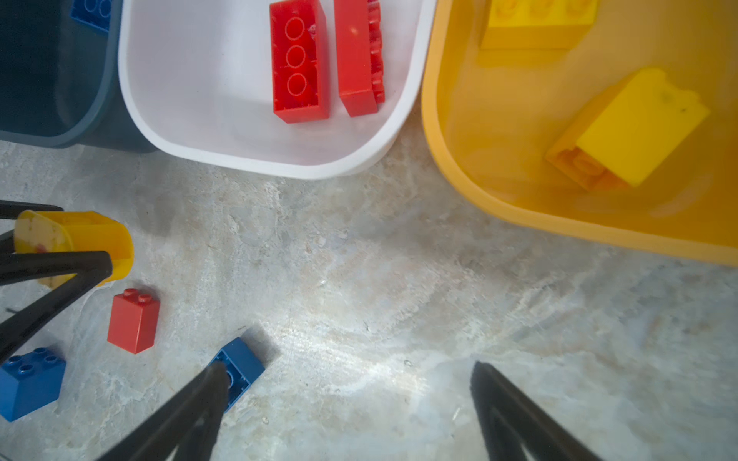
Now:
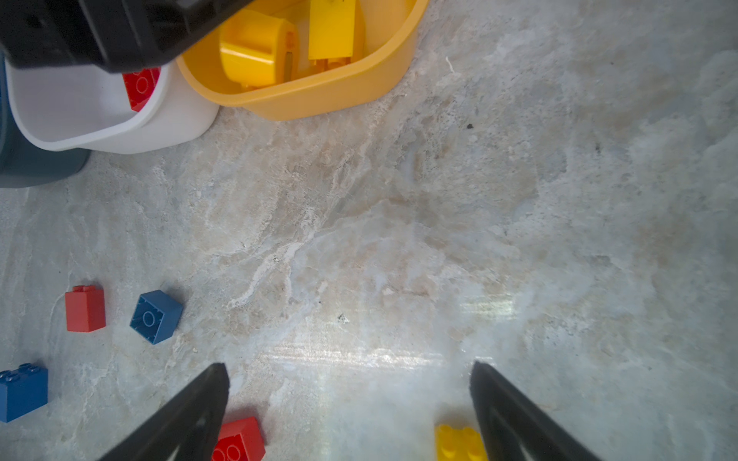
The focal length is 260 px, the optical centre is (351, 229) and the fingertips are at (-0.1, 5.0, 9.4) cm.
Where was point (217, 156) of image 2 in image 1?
[362, 205]
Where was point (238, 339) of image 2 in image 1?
[327, 432]
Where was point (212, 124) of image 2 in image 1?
[374, 164]
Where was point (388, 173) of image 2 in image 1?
[605, 322]
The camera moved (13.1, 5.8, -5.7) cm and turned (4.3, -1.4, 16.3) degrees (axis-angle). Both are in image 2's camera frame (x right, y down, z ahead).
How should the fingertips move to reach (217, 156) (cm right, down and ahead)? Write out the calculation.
Same point in image 1: (362, 205)
Lens distortion: small
Corrected for the turn = (362, 205) rotated by (-4.3, 1.4, -16.3) degrees = (364, 221)
Shift in x = 364 - 217 = 147 px
Pixels from centre = 364 - 351 = 13 px
Depth = (focal length * move right - pixels from centre * move ahead) / shift = (260 * 13.1 - 13 * (-5.7)) / 147 = (3406 - (-74.1)) / 147 = 3480.1 / 147 = 23.7 cm
Right of the camera: about -12.2 cm
Down from the camera: about -6.3 cm
From the fingertips = (right, down, depth) - fingertips = (-12.2, -6.3, 23.7) - (-0.1, 5.0, 9.4) = (-12.1, -11.3, 14.3) cm
Between the fingers? no
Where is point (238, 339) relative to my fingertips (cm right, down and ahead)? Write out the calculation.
Same point in image 1: (327, 432)
Lens distortion: small
Corrected for the turn = (327, 432) rotated by (-4.3, 1.4, -16.3) degrees = (397, 463)
Shift in x = 397 - 238 = 159 px
Pixels from centre = 397 - 351 = 46 px
Depth = (focal length * move right - pixels from centre * move ahead) / shift = (260 * 13.1 - 46 * (-5.7)) / 159 = (3406 - (-262.2)) / 159 = 3668.2 / 159 = 23.1 cm
Right of the camera: about -10.0 cm
Down from the camera: about 9.1 cm
From the fingertips = (right, down, depth) - fingertips = (-10.0, 9.1, 23.1) - (-0.1, 5.0, 9.4) = (-9.9, 4.1, 13.7) cm
Between the fingers? no
